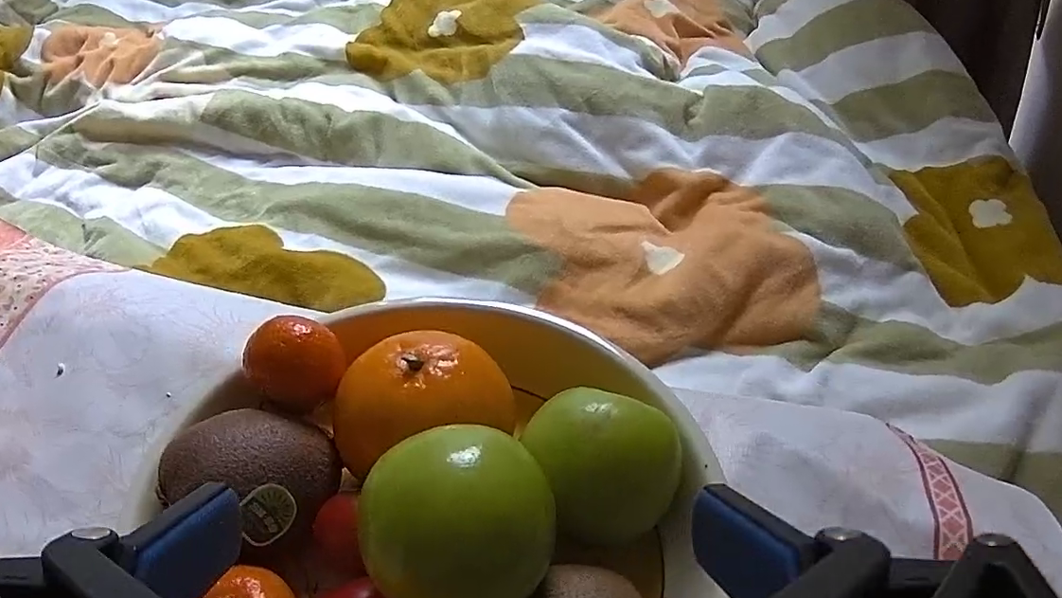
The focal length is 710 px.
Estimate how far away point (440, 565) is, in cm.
17.3
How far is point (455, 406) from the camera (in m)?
0.224
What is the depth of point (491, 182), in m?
0.685
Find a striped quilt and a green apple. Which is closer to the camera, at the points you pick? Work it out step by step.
Striped quilt: at (773, 191), depth: about 62.2 cm
Green apple: at (458, 508), depth: about 17.6 cm
Depths: 17.6 < 62.2
Closer: green apple
